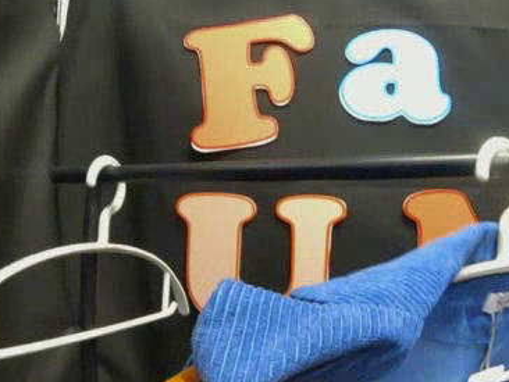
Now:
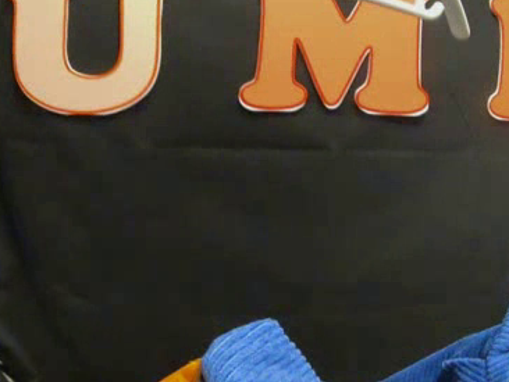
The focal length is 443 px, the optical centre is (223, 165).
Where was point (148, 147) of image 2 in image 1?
hidden
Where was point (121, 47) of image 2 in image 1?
[294, 273]
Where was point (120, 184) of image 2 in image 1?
out of view
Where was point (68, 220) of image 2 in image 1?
out of view
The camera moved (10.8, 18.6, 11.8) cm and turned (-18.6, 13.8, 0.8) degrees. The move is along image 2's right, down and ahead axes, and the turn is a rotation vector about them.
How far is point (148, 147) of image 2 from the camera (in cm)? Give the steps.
Same point in image 1: hidden, so can't triangulate
Depth by eye ≈ 77.1 cm
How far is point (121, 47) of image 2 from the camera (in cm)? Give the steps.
Same point in image 1: (294, 273)
Lens distortion: too large to triangulate
Depth by eye ≈ 71.7 cm
